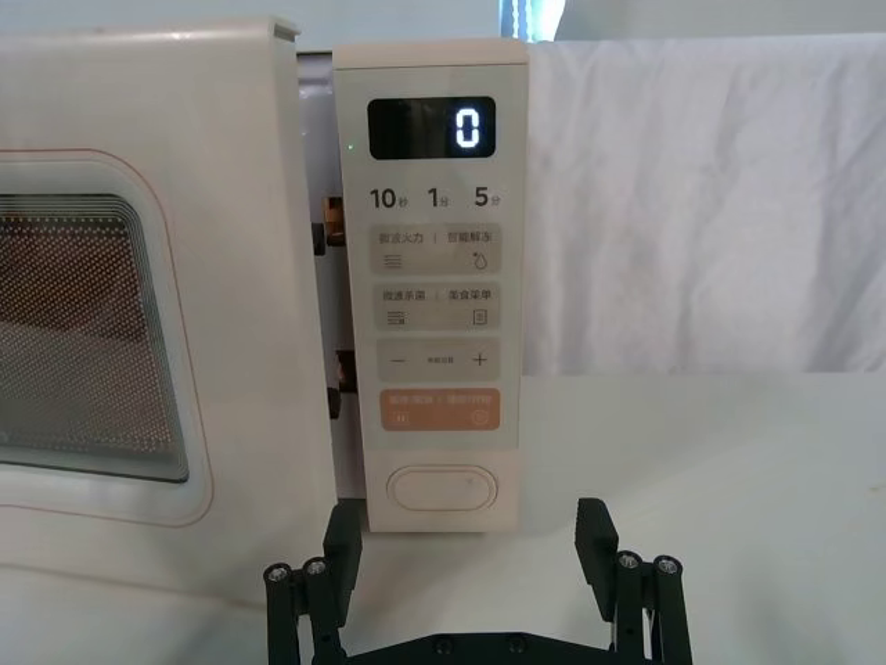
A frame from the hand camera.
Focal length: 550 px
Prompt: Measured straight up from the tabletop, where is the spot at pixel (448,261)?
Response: Its height is 163 mm.

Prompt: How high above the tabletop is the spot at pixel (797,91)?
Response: Its height is 252 mm.

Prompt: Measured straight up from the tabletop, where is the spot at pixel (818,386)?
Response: It's 0 mm up.

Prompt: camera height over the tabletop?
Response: It's 218 mm up.

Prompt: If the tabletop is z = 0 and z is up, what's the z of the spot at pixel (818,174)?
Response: It's 174 mm up.

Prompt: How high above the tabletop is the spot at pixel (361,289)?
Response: Its height is 150 mm.

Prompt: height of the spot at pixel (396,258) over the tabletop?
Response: It's 164 mm up.

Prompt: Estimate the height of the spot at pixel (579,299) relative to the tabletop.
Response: It's 41 mm up.

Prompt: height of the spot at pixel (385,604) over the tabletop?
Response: It's 0 mm up.

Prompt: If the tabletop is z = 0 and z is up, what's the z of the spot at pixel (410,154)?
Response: It's 208 mm up.

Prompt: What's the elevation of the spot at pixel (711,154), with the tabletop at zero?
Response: Its height is 194 mm.

